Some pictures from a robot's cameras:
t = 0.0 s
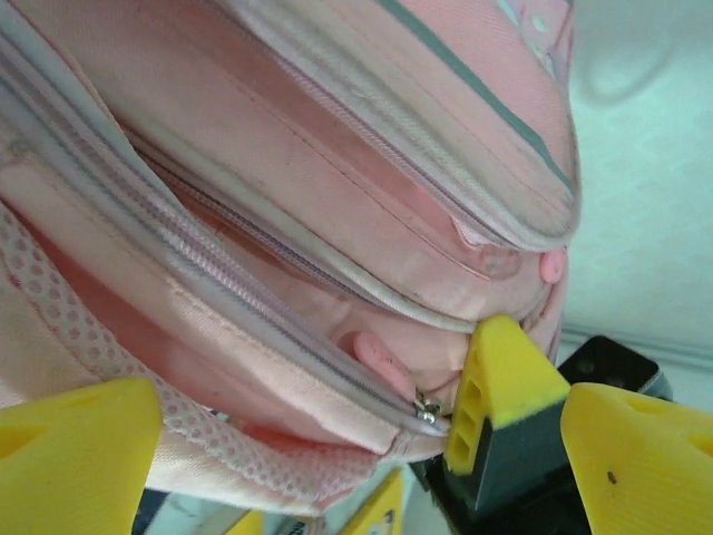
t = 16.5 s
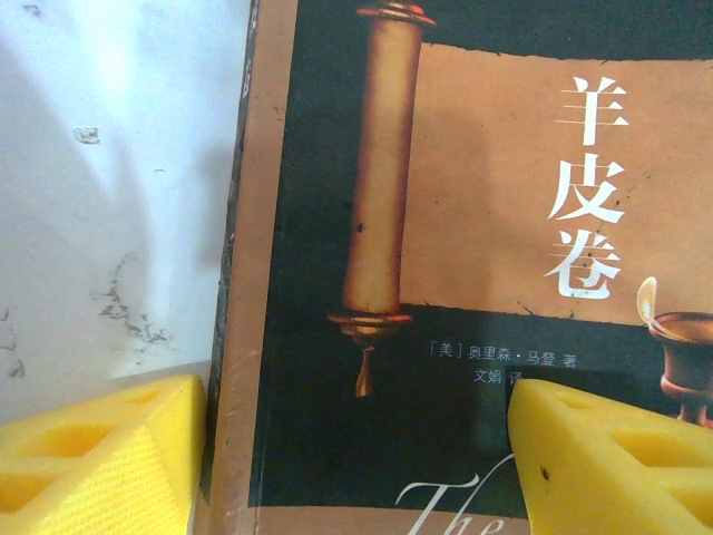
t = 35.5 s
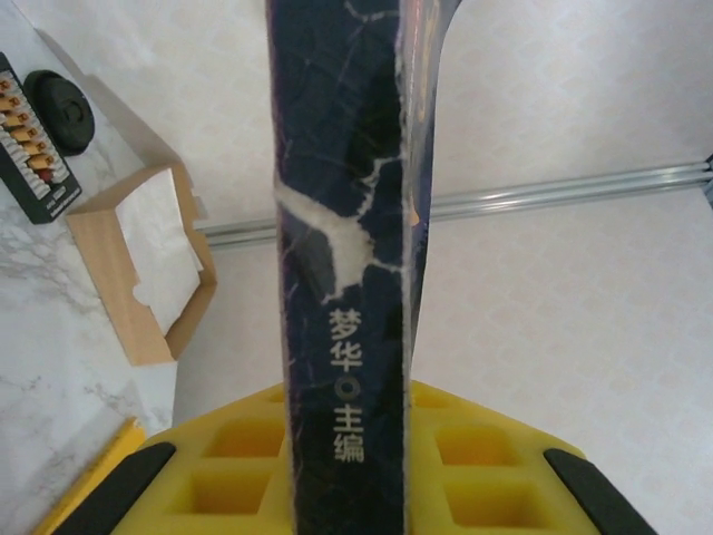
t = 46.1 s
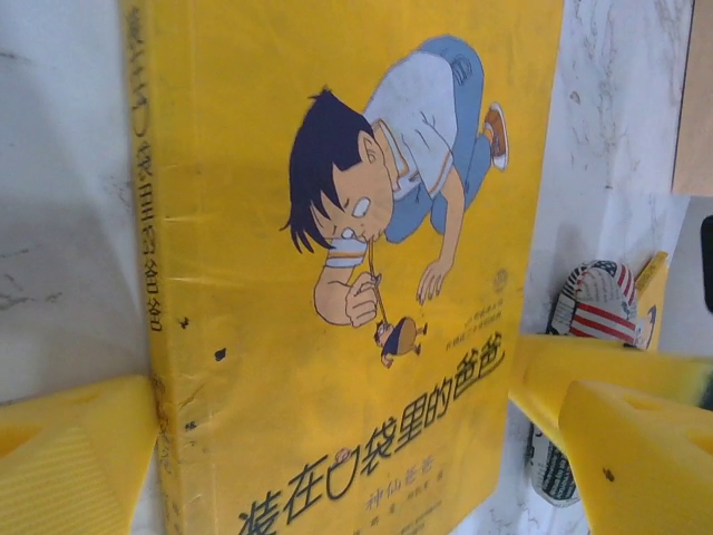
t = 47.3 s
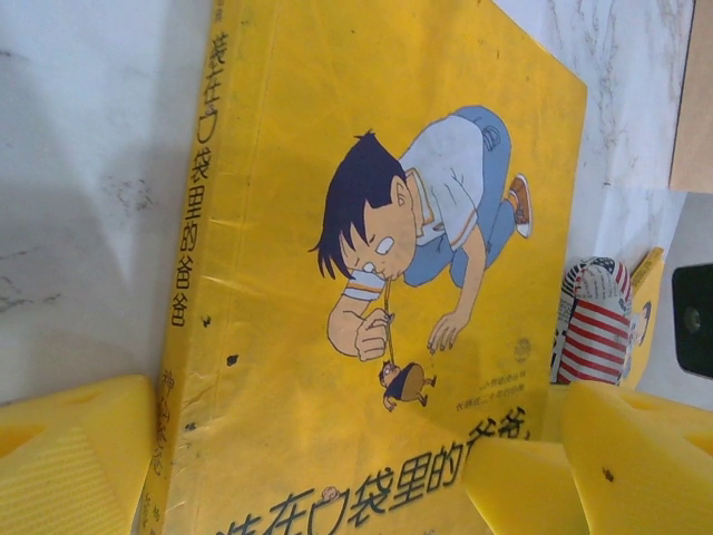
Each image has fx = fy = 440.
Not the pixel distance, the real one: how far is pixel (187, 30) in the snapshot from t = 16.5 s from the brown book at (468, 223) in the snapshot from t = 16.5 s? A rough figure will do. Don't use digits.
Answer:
seven centimetres
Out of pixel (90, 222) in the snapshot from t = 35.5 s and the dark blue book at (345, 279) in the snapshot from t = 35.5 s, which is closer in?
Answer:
the dark blue book at (345, 279) in the snapshot from t = 35.5 s
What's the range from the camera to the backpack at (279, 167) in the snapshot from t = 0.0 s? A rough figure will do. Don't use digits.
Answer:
twelve centimetres
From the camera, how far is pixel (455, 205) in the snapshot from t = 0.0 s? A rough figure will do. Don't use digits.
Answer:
fourteen centimetres
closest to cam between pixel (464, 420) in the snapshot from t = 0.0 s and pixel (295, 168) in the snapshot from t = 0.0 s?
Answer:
pixel (295, 168) in the snapshot from t = 0.0 s
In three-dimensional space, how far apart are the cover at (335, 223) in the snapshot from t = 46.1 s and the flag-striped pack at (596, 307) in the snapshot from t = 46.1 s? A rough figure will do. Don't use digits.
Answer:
twenty centimetres
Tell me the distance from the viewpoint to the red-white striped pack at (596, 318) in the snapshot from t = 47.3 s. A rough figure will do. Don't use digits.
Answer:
twenty-five centimetres
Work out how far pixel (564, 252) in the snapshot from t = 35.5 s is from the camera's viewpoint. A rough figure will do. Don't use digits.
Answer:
seventy-five centimetres
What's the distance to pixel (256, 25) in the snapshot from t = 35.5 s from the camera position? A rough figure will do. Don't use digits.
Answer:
forty-seven centimetres
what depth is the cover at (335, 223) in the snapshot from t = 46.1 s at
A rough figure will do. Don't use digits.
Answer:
eleven centimetres
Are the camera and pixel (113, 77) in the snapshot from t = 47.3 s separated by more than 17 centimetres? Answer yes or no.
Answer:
no
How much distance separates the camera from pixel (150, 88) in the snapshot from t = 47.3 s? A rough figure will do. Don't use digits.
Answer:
eight centimetres
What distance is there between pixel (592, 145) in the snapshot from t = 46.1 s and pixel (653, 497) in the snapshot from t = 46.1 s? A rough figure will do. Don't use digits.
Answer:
twenty-four centimetres
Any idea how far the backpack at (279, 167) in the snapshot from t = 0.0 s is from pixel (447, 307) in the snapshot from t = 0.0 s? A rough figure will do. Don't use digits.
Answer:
seven centimetres
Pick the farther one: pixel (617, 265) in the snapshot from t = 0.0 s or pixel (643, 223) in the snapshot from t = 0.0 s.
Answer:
pixel (617, 265) in the snapshot from t = 0.0 s
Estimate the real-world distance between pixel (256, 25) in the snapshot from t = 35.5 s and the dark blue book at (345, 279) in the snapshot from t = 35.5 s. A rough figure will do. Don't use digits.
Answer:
fifty-one centimetres
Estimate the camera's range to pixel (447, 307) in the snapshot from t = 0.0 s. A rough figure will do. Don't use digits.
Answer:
fifteen centimetres
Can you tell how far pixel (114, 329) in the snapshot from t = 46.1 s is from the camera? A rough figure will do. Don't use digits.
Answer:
nine centimetres
